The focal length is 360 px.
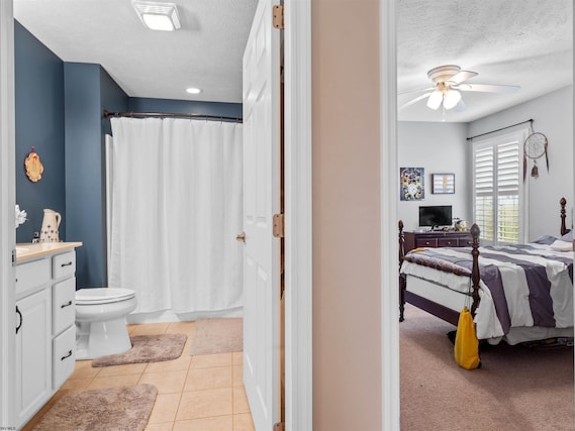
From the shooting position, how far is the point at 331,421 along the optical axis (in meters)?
1.27

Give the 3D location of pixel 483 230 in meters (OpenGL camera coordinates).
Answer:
(3.05, -0.24, -5.49)

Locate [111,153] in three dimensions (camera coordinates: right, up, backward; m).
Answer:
(-1.67, 0.59, -3.44)

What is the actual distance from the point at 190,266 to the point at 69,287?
144cm

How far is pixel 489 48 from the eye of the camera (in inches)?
122

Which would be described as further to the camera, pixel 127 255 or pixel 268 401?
pixel 127 255

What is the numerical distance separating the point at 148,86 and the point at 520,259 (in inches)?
152

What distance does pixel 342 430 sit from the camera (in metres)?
1.27

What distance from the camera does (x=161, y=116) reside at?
12.3 feet

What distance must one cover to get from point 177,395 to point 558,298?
8.97ft

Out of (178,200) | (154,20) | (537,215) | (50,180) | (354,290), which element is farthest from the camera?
(537,215)

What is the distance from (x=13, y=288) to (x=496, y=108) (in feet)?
18.7

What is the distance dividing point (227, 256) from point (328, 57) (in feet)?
8.76

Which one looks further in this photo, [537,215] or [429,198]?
[429,198]

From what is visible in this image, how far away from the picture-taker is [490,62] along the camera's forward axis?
3.41 meters

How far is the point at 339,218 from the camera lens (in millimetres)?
1277

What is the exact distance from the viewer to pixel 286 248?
4.21 feet

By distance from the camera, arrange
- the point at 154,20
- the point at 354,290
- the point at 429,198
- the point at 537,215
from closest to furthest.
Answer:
the point at 354,290, the point at 154,20, the point at 537,215, the point at 429,198

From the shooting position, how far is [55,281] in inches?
80.0

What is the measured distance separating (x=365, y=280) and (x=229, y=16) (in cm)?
205

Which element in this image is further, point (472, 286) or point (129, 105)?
point (129, 105)

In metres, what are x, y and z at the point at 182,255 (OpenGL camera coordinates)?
(-1.04, -0.40, -3.56)

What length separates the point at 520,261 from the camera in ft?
9.07
